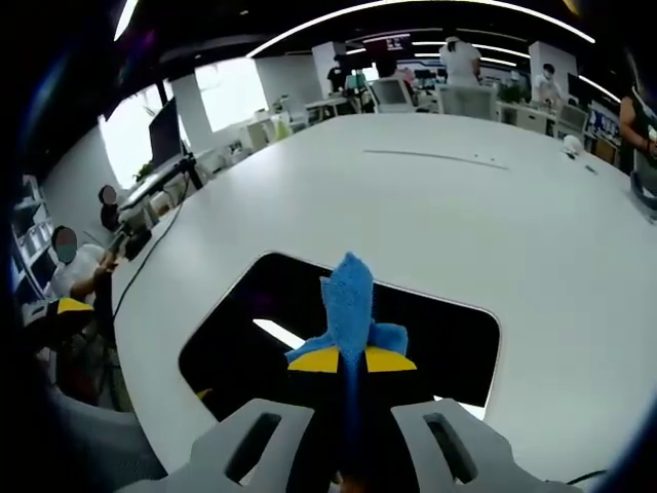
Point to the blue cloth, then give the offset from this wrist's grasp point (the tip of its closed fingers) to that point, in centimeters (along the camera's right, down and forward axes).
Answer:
(349, 303), offset (-0.7, -2.8, -1.4)

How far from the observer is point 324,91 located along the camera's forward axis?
5008mm

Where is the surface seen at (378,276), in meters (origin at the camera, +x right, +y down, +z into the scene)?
(0.030, 0.021, 0.179)

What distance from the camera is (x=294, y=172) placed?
41.4cm

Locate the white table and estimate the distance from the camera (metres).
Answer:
(462,216), 0.215 metres

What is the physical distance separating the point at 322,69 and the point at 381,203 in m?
6.712

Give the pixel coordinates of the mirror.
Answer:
[236,329]

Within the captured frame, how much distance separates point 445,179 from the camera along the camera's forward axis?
0.284 m

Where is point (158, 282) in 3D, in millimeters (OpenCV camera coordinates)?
(-280, 47, 240)

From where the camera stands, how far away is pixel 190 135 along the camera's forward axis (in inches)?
124.25

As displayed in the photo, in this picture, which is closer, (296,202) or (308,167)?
(296,202)

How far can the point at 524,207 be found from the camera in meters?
0.205

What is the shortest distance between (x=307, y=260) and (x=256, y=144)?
447.6 centimetres

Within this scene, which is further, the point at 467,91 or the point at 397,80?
the point at 397,80

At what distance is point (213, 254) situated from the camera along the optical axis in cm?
25.8

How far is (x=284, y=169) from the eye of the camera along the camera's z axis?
0.438m

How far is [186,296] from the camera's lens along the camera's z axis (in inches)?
8.15

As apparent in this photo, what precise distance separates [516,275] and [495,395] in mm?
107

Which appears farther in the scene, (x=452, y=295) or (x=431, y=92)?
(x=431, y=92)

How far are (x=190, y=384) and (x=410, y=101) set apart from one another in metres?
2.219
